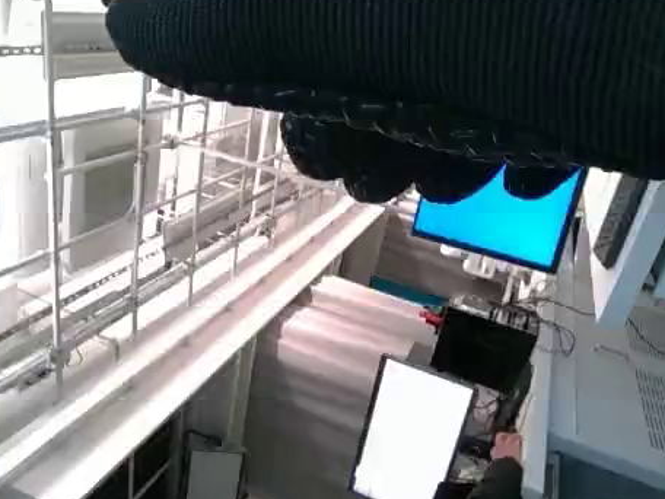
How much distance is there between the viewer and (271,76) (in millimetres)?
75

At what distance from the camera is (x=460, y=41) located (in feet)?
0.204

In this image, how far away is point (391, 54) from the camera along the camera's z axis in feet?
0.215

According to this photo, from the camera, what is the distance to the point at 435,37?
0.206 feet

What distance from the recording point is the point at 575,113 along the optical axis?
0.059 metres

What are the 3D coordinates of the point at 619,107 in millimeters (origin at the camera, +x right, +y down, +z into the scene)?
(29, -14, 57)

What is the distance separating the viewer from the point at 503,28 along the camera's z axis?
0.196 feet

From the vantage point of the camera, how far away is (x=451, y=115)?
66 millimetres

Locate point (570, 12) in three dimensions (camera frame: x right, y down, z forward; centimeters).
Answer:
(2.4, -2.4, 5.7)

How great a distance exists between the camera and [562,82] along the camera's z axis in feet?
0.193

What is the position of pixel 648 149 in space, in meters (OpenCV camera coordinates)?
(0.032, -0.010, 0.057)

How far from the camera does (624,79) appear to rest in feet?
0.183
